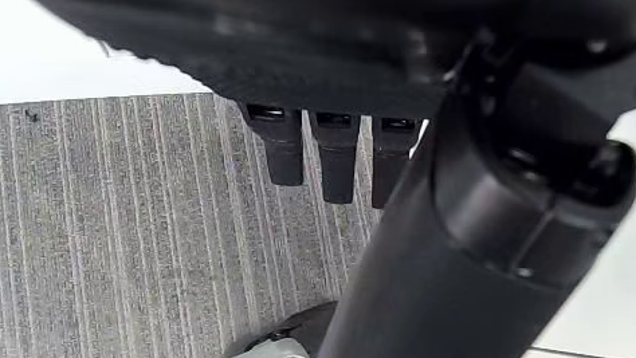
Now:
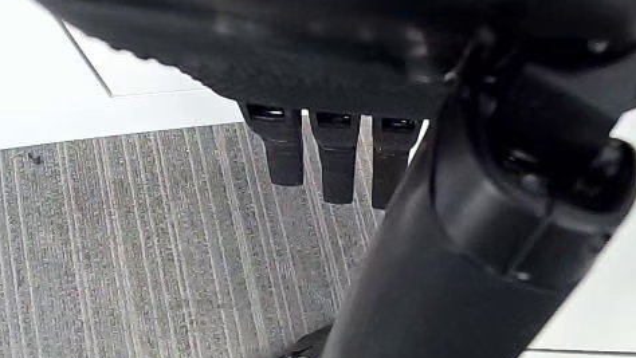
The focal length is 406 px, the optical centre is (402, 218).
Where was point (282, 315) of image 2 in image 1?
[274, 292]
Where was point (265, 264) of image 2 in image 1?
[259, 239]
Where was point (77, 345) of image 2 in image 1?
[67, 307]
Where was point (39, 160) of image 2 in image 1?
[36, 117]
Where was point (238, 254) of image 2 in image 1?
[233, 226]
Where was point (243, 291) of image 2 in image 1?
[236, 265]
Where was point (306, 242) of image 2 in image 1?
[302, 219]
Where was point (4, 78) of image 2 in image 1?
out of view
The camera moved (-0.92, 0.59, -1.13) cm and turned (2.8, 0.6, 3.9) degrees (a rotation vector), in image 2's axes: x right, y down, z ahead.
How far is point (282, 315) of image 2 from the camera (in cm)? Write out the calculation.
Same point in image 1: (274, 292)
Lens distortion: small
With the camera's turn undone = (274, 292) rotated by (-2.8, -0.6, -3.9) degrees = (274, 322)
Disparity in x = 274 − 282 = -8 px, too small to triangulate
Depth ≈ 59.5 cm
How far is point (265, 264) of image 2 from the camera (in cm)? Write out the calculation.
Same point in image 1: (259, 239)
Lens distortion: small
With the camera's turn undone = (259, 239) rotated by (-2.8, -0.6, -3.9) degrees = (256, 269)
Disparity in x = 256 − 265 = -9 px, too small to triangulate
Depth ≈ 60.6 cm
